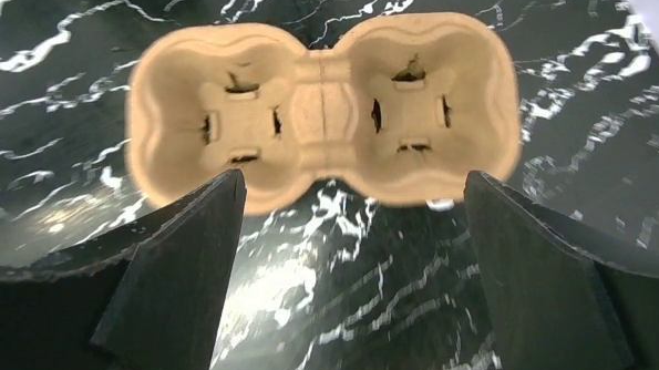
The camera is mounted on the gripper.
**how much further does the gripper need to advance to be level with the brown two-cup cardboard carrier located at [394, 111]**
about 10.7 centimetres

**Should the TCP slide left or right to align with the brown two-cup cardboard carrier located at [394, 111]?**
right

